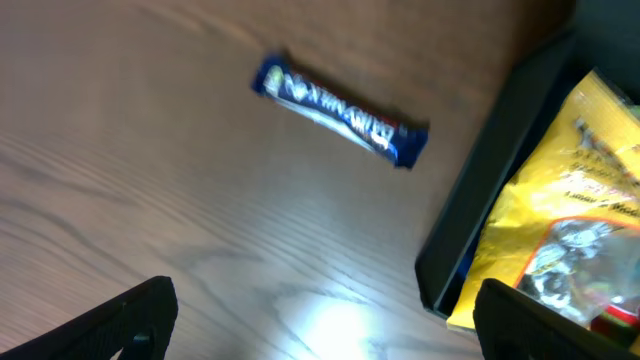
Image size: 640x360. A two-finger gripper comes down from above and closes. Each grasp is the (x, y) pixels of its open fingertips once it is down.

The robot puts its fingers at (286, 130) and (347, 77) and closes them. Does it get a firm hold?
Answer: Yes

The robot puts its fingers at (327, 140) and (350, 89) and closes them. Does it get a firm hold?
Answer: Yes

